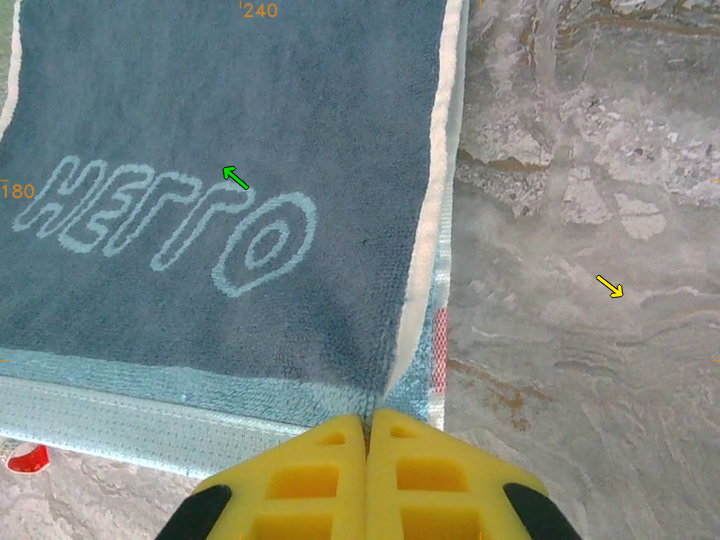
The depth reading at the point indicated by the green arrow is 18.3 cm.
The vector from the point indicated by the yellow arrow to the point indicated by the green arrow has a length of 15.3 cm.
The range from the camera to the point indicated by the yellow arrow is 13.5 cm.
